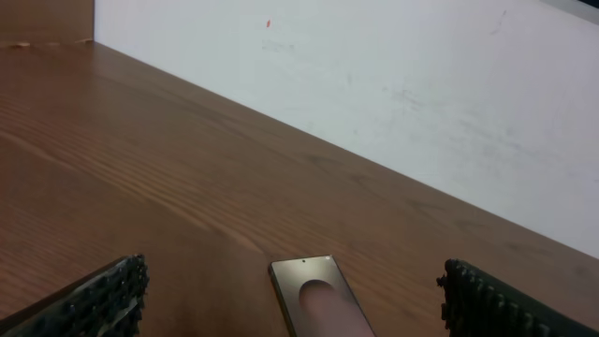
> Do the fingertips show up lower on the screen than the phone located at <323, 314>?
No
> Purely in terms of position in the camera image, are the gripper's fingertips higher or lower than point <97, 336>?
Higher
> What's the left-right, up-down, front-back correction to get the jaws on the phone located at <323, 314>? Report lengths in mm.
Right by 21 mm, down by 172 mm and forward by 122 mm
